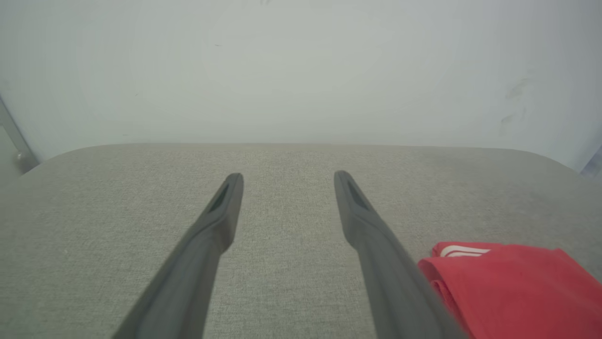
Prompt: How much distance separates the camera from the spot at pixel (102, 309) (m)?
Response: about 0.182 metres

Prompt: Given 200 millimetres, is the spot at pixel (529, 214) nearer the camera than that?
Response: no

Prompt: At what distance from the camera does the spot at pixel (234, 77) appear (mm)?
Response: about 561 millimetres

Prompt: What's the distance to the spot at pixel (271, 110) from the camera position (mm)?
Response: about 612 millimetres

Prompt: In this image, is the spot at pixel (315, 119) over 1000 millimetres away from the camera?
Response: no

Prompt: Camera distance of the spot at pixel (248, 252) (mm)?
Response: about 236 millimetres

